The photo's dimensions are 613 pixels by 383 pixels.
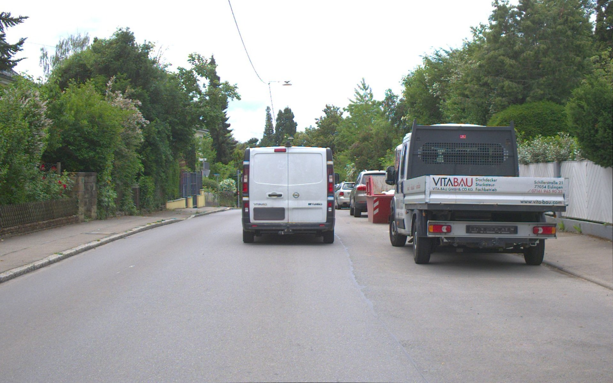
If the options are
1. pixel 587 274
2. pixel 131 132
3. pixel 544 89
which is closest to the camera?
pixel 587 274

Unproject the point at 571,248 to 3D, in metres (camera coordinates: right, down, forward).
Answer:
(4.72, 1.07, 19.35)

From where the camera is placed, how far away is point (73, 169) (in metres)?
30.1

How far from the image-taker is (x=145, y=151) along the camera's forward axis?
120ft

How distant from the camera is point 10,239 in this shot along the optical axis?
70.8 feet

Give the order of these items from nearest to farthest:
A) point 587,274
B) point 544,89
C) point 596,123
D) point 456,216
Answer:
point 587,274 → point 456,216 → point 596,123 → point 544,89

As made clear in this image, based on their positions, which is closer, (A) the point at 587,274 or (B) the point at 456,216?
(A) the point at 587,274

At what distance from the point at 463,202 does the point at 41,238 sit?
32.1 ft

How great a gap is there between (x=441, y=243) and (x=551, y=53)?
1739cm

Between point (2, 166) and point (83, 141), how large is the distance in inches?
399

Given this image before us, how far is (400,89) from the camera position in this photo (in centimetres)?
5208

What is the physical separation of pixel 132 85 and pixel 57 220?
17679mm

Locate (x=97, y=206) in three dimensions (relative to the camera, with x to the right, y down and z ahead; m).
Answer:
(-6.06, 0.56, 32.12)

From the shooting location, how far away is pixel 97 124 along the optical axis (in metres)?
32.4

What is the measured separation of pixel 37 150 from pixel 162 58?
2142 cm

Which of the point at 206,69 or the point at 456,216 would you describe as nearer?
the point at 456,216

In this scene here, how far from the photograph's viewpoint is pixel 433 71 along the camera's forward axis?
4214 cm

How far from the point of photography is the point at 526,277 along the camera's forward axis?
15.2 metres

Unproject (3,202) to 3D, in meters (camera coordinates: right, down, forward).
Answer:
(-6.63, 0.32, 24.14)

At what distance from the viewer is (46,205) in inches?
1007

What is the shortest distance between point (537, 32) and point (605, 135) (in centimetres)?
1387

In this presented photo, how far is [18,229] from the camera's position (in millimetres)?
22938

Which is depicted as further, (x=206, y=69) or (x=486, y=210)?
(x=206, y=69)
